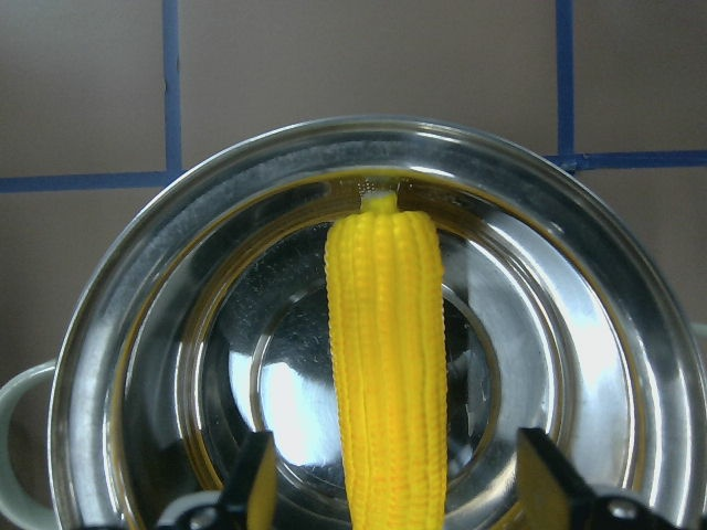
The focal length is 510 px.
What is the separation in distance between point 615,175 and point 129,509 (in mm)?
312

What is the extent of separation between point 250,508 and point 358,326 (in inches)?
4.18

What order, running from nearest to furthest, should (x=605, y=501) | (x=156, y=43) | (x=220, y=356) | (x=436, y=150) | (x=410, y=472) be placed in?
(x=605, y=501) < (x=436, y=150) < (x=410, y=472) < (x=220, y=356) < (x=156, y=43)

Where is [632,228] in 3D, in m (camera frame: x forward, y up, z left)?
(0.313, 0.024, -0.169)

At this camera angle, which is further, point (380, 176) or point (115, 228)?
point (115, 228)

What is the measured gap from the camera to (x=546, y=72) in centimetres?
31.4

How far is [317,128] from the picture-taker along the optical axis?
193 mm

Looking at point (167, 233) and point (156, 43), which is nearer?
point (167, 233)

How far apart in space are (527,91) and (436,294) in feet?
0.541

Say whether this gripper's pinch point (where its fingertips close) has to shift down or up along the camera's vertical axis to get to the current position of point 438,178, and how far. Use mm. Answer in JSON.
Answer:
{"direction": "up", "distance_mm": 92}

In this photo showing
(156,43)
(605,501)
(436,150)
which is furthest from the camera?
(156,43)

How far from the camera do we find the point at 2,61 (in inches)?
12.86

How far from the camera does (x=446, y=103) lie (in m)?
0.316

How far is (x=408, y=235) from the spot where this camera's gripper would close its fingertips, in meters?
0.092

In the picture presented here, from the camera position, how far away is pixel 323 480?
28.4 cm

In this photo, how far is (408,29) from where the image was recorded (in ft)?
1.040

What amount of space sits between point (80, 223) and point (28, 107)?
0.082 metres

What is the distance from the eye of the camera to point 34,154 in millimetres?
326

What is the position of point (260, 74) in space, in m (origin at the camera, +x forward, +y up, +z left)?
(0.320, 0.120, 0.059)

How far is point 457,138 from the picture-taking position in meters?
0.191

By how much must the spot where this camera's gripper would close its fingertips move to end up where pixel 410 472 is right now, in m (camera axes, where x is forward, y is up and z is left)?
(0.067, -0.033, -0.012)

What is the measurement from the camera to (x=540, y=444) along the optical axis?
0.497ft

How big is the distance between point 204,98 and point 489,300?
0.698ft

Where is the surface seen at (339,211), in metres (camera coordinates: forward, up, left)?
(0.247, 0.027, 0.007)

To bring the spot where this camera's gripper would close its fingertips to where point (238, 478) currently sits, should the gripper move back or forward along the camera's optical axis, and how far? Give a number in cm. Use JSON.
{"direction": "back", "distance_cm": 2.5}

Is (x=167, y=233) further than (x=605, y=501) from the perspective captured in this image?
Yes

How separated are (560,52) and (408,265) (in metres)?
0.192
